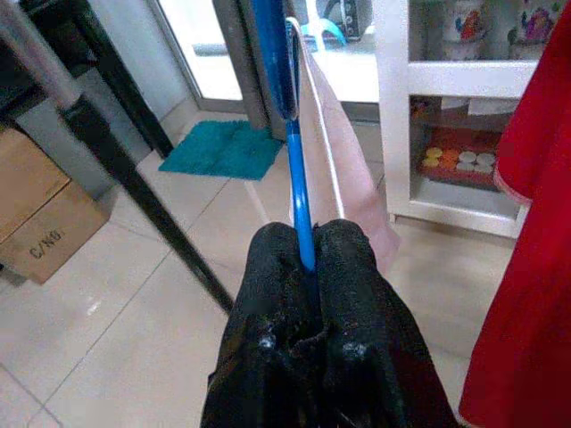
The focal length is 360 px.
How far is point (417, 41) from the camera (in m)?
0.67
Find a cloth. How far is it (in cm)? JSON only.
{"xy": [358, 367], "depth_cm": 5.8}
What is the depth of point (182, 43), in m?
1.51
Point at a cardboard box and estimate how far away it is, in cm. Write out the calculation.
Position in the image: (40, 245)
Edge pixels: (32, 216), (70, 256)
Size in the image = sqrt((70 - 32)^2 + (256 - 216)^2) = 55 px
Physical size ≈ 19.7 cm
Distance from the camera = focal length * physical size / size in the image = 360 * 19.7 / 55 = 128.9 cm
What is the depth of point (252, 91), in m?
1.19
